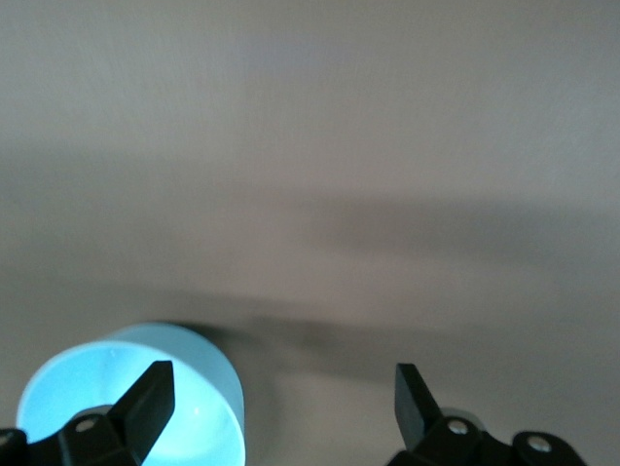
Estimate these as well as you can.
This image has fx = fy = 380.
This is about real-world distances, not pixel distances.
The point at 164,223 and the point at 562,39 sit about 22.8 centimetres from each other.
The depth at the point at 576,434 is 22.9 centimetres.
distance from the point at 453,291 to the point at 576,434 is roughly 12.4 centimetres
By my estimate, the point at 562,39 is 18.4 centimetres from the camera.
